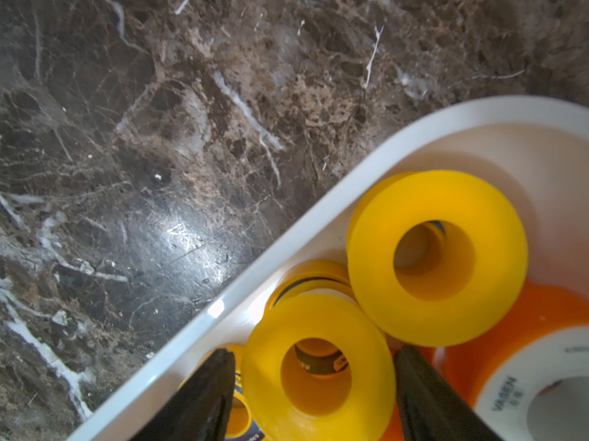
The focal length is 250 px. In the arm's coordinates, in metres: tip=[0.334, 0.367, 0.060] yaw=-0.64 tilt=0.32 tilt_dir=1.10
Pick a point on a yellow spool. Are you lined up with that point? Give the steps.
Yellow spool: pixel (372, 373)
Where the gripper would land: (319, 301)
Offset right in the image ≈ 0.021 m
Offset up in the image ≈ -0.002 m
Image right, in the arm's axes = (cos(yaw), sin(yaw)) = (cos(-0.64), sin(-0.64)) = (0.802, -0.597)
Image up, in the arm's axes = (-sin(yaw), cos(yaw)) = (0.597, 0.802)
Move = offset right × image right + offset up × image up = 0.021 × (0.802, -0.597) + (-0.002) × (0.597, 0.802) = (0.016, -0.014) m
Target = tip + move = (0.334, 0.367) + (0.016, -0.014) = (0.350, 0.353) m
Distance to move = √(0.016² + (-0.014)²) = 0.021 m
Lined up (within 0.02 m)? 0.021 ≥ 0.02, so no
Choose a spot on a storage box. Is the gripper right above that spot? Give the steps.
Storage box: pixel (306, 223)
Where the gripper would land: (319, 301)
Offset right in the image ≈ -0.002 m
Offset up in the image ≈ 0.053 m
Image right, in the arm's axes = (cos(yaw), sin(yaw)) = (cos(-0.64), sin(-0.64)) = (0.802, -0.597)
Image up, in the arm's axes = (-sin(yaw), cos(yaw)) = (0.597, 0.802)
Move = offset right × image right + offset up × image up = -0.002 × (0.802, -0.597) + 0.053 × (0.597, 0.802) = (0.030, 0.044) m
Target = tip + move = (0.334, 0.367) + (0.030, 0.044) = (0.364, 0.411) m
Distance to move = √(0.030² + 0.044²) = 0.053 m
Lined up (within 0.02 m)? 0.053 ≥ 0.02, so no
